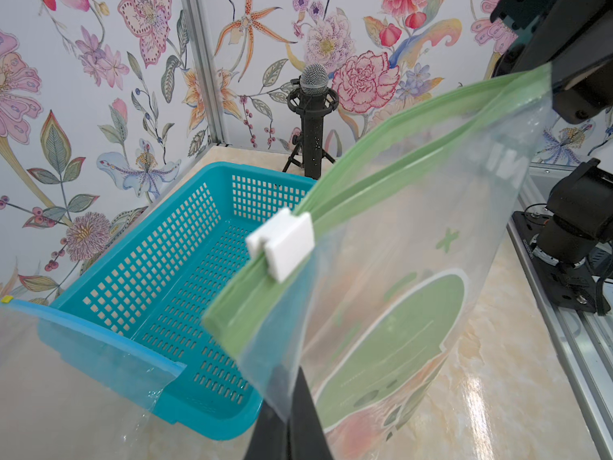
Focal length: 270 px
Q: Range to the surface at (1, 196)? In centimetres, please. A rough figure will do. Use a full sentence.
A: The depth of the surface at (1, 196) is 33 centimetres.
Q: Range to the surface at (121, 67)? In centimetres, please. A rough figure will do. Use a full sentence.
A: The depth of the surface at (121, 67) is 48 centimetres.
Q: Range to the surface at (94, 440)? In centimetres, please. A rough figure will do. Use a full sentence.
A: The depth of the surface at (94, 440) is 29 centimetres.
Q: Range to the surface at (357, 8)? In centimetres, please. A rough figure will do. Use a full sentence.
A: The depth of the surface at (357, 8) is 59 centimetres.
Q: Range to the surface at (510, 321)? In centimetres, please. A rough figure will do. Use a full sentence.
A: The depth of the surface at (510, 321) is 41 centimetres.
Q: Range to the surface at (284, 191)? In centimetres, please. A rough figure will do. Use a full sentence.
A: The depth of the surface at (284, 191) is 48 centimetres.
